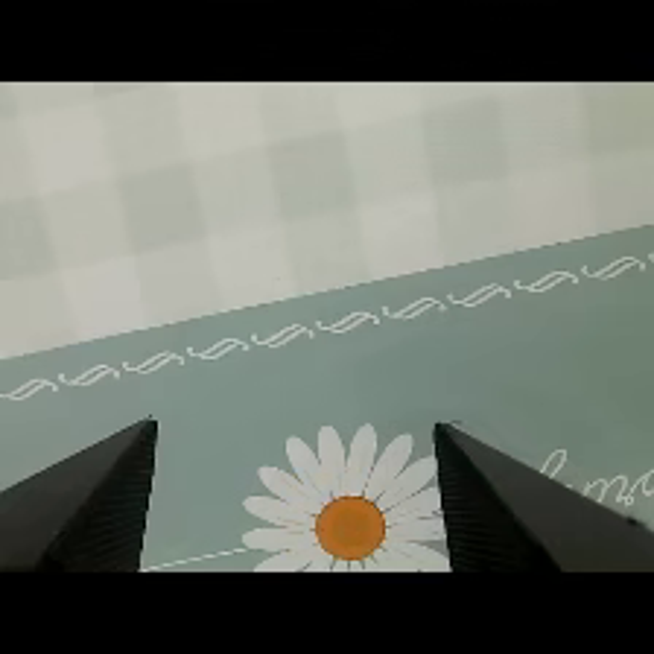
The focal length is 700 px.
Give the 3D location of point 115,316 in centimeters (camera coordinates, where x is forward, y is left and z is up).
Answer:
(36.8, 9.9, 1.1)

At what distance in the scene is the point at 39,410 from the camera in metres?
0.377

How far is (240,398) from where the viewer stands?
14.81 inches

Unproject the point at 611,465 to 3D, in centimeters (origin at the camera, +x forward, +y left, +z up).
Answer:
(38.2, -16.7, -7.0)

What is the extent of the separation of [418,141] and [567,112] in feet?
0.247

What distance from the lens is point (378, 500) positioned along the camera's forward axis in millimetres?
386

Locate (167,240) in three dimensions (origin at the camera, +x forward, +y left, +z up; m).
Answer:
(0.361, 0.070, 0.050)

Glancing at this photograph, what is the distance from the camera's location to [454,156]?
13.92 inches

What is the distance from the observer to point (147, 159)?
1.160 ft

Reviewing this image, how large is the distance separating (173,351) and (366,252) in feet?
0.374

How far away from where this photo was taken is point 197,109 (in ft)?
1.145

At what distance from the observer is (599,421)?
378mm

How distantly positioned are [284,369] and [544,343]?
138 millimetres

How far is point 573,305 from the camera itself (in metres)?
0.368

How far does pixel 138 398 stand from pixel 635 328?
0.872ft

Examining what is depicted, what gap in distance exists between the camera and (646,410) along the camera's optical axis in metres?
0.377

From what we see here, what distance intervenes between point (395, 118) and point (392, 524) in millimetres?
216

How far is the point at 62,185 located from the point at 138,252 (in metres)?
0.050
